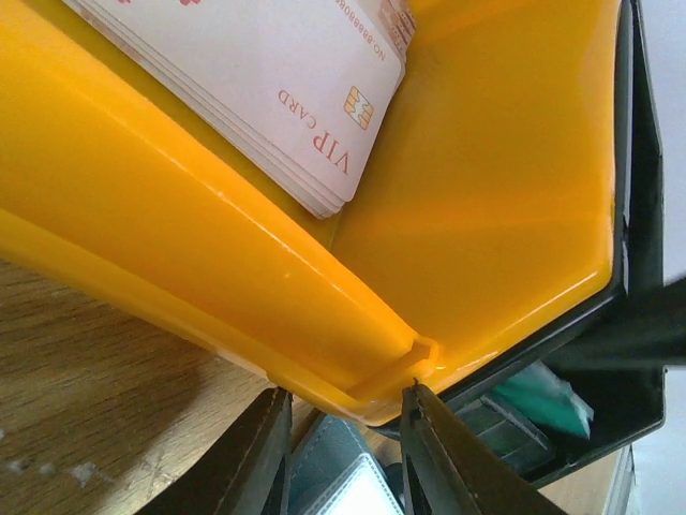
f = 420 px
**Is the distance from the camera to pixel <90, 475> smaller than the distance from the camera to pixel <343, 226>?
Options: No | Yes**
Yes

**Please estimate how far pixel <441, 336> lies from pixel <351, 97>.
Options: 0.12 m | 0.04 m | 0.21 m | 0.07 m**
0.07 m

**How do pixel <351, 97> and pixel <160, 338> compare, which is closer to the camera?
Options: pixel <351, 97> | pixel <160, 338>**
pixel <160, 338>

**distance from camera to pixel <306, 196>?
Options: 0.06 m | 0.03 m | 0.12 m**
0.12 m

